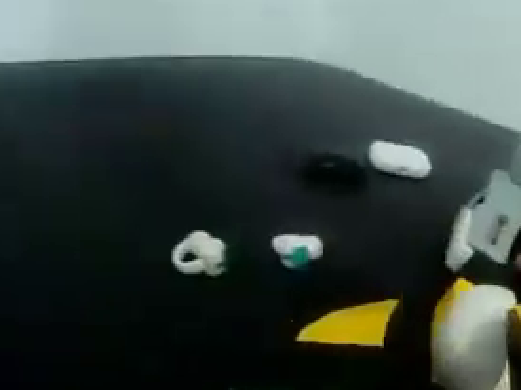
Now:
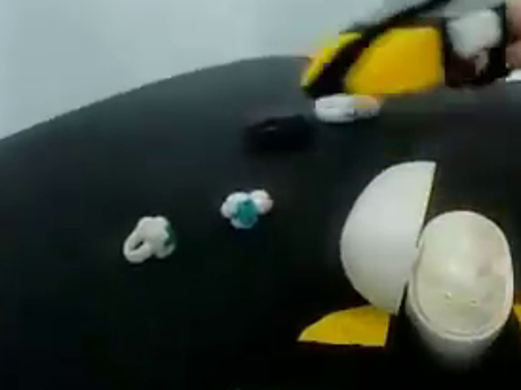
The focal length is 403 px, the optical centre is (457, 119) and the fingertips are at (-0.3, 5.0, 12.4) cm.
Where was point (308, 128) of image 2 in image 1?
[360, 172]
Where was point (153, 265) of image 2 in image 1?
[199, 279]
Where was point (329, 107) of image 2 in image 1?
[383, 154]
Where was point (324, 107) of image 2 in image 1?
[378, 153]
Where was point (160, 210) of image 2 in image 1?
[217, 228]
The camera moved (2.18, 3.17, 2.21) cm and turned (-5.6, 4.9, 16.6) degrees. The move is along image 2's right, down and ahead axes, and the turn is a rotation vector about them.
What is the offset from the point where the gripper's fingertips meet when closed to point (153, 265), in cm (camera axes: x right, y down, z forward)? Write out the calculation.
Same point in image 1: (199, 279)
Lens distortion: too large to triangulate
Depth ≈ 13.4 cm
Right of the camera ≈ -13.7 cm
Down from the camera ≈ 6.5 cm
Offset = (right, down, depth) − fingertips = (-13.7, 6.5, 13.4) − (-0.3, 5.0, 12.4) = (-13.4, 1.5, 1.0) cm
Between the fingers? no
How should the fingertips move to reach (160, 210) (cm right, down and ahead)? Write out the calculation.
Same point in image 1: (217, 228)
Lens distortion: too large to triangulate
Depth ≈ 17.8 cm
Right of the camera ≈ -16.8 cm
Down from the camera ≈ 5.1 cm
Offset = (right, down, depth) − fingertips = (-16.8, 5.1, 17.8) − (-0.3, 5.0, 12.4) = (-16.5, 0.1, 5.4) cm
Between the fingers? no
